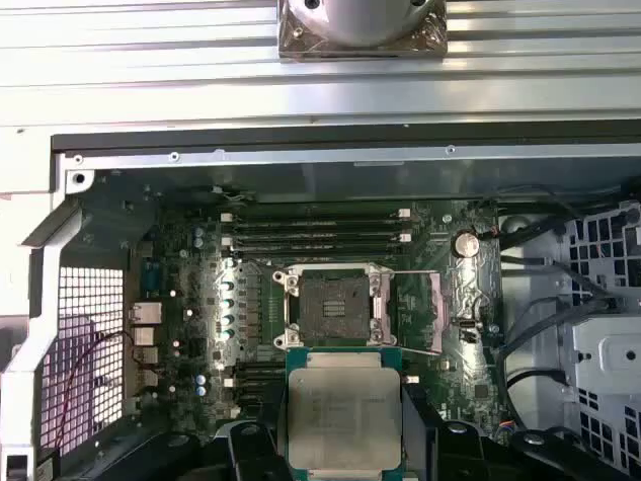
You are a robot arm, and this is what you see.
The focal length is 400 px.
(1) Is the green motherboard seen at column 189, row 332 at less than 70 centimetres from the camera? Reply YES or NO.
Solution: YES
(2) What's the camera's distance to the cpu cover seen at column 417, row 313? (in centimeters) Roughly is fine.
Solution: Close to 34 centimetres.
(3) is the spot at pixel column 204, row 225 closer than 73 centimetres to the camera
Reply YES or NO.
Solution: YES
